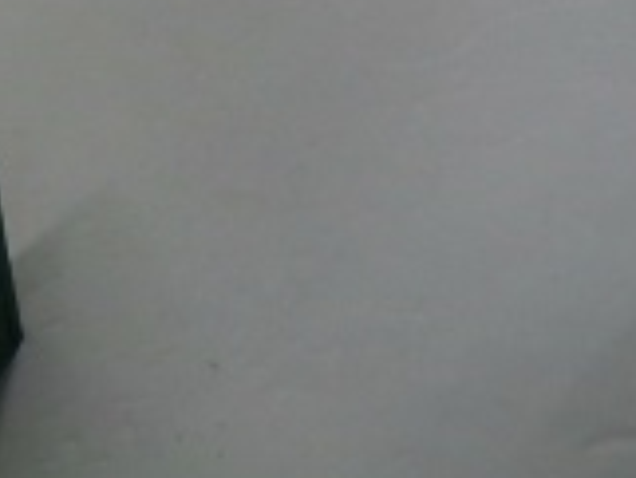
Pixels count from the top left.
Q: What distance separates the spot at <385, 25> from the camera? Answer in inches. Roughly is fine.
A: 4 inches or so.
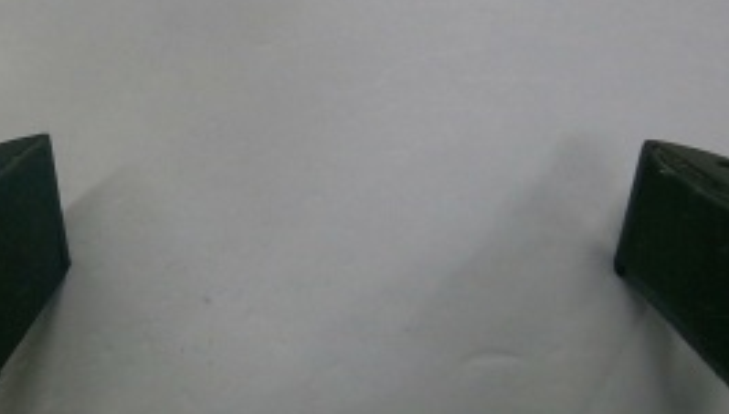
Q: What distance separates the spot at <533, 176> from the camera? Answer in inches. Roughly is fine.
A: 4 inches or so.
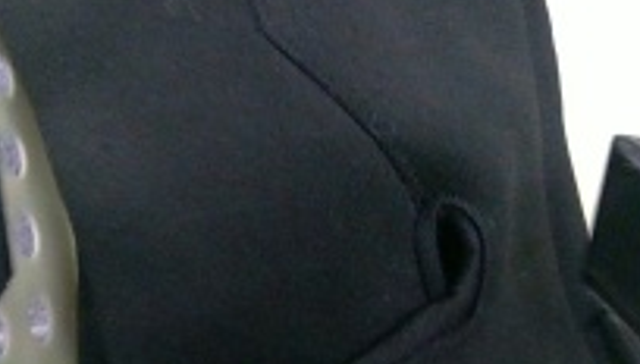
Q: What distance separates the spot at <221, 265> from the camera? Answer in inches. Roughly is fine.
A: 4 inches or so.
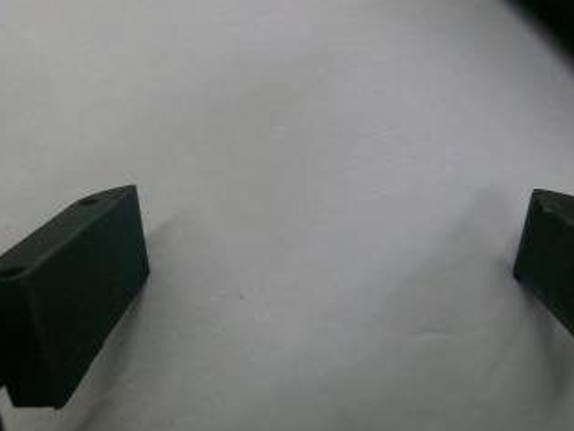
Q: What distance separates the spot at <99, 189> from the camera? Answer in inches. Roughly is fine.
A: 4 inches or so.
